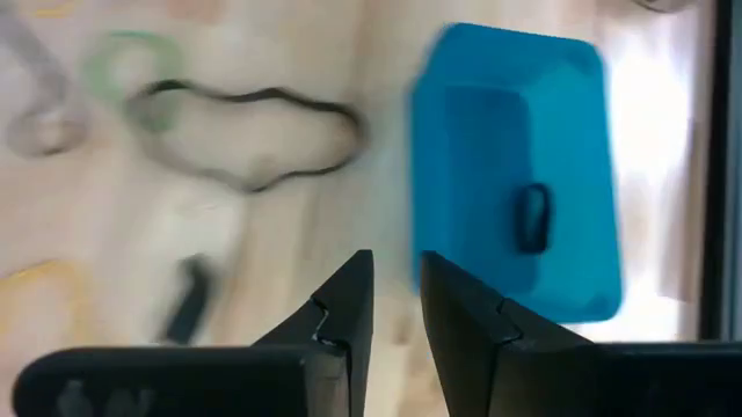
Input: Measure the sideways offset of the blue bin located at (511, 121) from the jaws.
Output: Right 10.7 cm
Input: How far into the scene is the blue bin, counting from the camera?
Output: 31.1 cm
Input: In this wrist-cam shot, should you move up or down to point straight at the blue bin?
Output: Up
